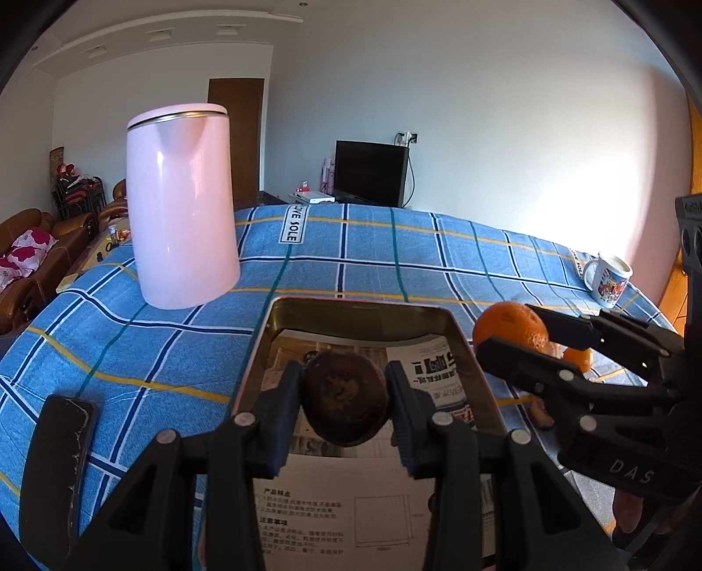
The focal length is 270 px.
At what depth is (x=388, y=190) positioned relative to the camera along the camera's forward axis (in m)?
1.618

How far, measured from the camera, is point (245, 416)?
7.8cm

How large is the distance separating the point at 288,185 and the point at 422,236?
3.280m

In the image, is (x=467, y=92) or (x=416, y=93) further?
(x=416, y=93)

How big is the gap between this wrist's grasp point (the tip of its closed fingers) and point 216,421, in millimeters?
100

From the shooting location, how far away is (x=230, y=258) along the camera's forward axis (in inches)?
11.67

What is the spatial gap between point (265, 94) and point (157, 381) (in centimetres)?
460.5

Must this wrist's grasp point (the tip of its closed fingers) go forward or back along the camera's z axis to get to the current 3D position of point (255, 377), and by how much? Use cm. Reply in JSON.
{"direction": "forward", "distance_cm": 2.9}

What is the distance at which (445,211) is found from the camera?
1.504m

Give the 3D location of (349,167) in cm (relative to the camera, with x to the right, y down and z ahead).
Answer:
(4.4, -102.1, 187.6)

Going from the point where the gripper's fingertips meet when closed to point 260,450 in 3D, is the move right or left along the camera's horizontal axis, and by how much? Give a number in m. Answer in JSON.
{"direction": "left", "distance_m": 0.024}

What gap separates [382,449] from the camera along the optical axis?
0.500ft

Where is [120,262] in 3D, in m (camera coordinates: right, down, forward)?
(-0.310, -0.054, 0.276)

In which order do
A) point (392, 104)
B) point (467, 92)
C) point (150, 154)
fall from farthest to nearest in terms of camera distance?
point (392, 104), point (467, 92), point (150, 154)

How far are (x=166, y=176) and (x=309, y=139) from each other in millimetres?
2918

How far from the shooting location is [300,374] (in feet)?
0.356

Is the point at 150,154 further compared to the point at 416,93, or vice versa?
the point at 416,93

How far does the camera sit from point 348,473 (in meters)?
0.137

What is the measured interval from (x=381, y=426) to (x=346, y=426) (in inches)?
0.57

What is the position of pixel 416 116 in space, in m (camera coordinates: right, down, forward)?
(0.481, -1.218, 1.421)

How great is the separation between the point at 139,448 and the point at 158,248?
19.2cm

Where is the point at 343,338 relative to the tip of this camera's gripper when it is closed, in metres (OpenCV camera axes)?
(0.000, -0.001, 0.107)

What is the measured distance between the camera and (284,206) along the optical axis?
0.417 meters

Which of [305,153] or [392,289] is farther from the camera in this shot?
[305,153]

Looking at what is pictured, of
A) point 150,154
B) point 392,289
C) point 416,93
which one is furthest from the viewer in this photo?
point 416,93

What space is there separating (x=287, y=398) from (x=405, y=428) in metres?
0.043

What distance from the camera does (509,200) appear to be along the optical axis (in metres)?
1.137
